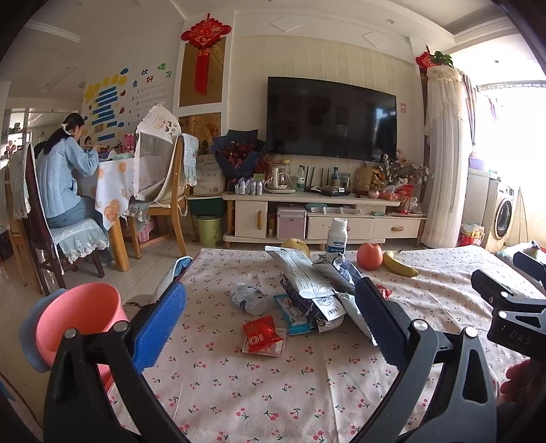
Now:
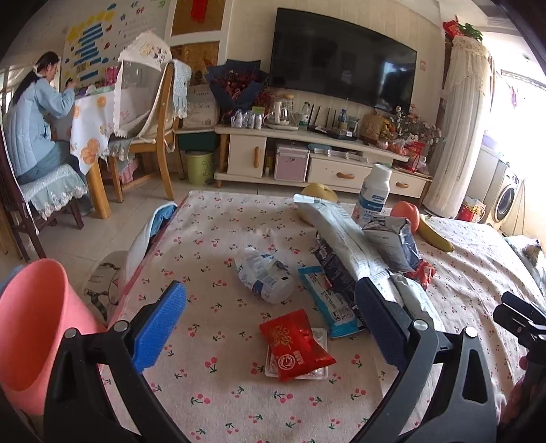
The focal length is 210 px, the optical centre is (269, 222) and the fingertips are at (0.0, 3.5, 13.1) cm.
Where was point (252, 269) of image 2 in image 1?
[240, 294]
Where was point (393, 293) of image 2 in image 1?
[335, 305]
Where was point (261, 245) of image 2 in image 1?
[251, 282]
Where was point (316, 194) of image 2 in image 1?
[289, 246]
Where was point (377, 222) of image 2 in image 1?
[322, 258]
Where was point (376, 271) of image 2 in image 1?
[320, 290]
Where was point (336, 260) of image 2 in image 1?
[290, 284]
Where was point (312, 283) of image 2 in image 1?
[280, 303]
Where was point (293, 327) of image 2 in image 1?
[261, 324]
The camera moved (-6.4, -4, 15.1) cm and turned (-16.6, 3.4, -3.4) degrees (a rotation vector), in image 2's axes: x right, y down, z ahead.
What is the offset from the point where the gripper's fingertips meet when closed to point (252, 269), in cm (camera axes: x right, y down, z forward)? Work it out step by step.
In image 1: (240, 294)
Lens distortion: too large to triangulate
Estimated depth ≈ 25.9 cm
Right of the camera = (x - centre x) × depth / focal length = (252 - 269) × 25.9 / 210 = -2.1 cm
Down from the camera = (y - centre y) × depth / focal length = (269 - 222) × 25.9 / 210 = 5.8 cm
Offset = (right, down, depth) - fingertips = (-2.1, 5.8, 25.9) - (0.0, 3.5, 13.1) = (-2.1, 2.3, 12.8) cm
If I closed now, would that point be between the fingertips? no
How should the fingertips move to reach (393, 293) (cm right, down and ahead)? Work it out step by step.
In image 1: (335, 305)
Lens distortion: too large to triangulate
Estimated depth ≈ 21.3 cm
Right of the camera ≈ 15.1 cm
Down from the camera ≈ 8.7 cm
Offset = (right, down, depth) - fingertips = (15.1, 8.7, 21.3) - (0.0, 3.5, 13.1) = (15.1, 5.2, 8.2) cm
If I closed now, would that point be between the fingertips? no
